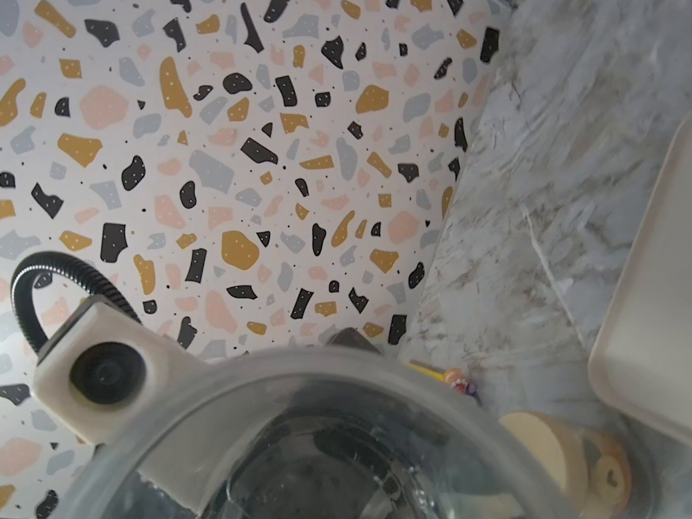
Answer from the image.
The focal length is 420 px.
1. For point (493, 68) and point (640, 274), which is farther from the camera?
Point (493, 68).
2. Calculate the distance from point (134, 3) to point (273, 97).
~21.4 centimetres.
3. distance from camera to point (526, 108)?
~61.5 centimetres.
4. Give me the depth of point (154, 172).
~62.0 centimetres.
5. Looking at this photo, what's the depth of point (134, 3)?
~59.1 centimetres.
